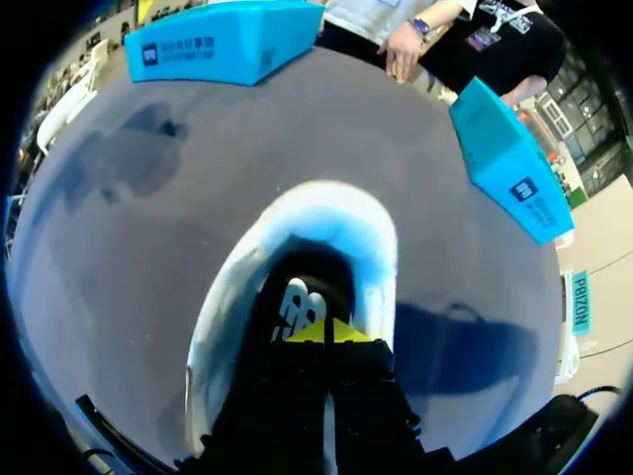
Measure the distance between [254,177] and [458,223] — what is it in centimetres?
26.4

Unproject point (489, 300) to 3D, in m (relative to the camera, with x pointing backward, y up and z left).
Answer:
(-0.225, -0.081, -0.225)

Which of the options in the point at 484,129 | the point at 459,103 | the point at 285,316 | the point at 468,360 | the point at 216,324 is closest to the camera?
the point at 216,324

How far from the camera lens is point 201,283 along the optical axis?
5.64 inches

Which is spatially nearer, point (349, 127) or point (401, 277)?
point (401, 277)

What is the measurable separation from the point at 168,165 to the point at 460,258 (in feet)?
1.201

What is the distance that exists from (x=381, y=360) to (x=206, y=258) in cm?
15.2

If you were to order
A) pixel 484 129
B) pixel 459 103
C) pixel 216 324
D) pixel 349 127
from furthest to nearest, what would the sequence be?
pixel 459 103
pixel 484 129
pixel 349 127
pixel 216 324

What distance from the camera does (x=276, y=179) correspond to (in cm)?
19.5

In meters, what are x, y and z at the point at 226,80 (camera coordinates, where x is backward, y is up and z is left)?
(-0.230, 0.266, 0.171)

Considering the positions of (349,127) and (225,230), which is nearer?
(225,230)

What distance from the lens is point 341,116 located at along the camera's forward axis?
10.30 inches

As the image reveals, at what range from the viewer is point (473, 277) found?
0.227 m

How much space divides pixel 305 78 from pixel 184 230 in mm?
322

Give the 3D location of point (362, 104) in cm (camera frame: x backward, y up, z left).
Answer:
(-29.2, 23.4, -5.4)

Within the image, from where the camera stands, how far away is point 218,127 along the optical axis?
19.9 cm

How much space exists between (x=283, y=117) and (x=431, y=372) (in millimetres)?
349

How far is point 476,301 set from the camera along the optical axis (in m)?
0.216

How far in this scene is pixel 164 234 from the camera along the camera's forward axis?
0.145 m

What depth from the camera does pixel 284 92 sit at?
253mm

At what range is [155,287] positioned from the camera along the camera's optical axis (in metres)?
0.128

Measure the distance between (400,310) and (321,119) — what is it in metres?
0.254

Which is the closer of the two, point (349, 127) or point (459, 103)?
point (349, 127)
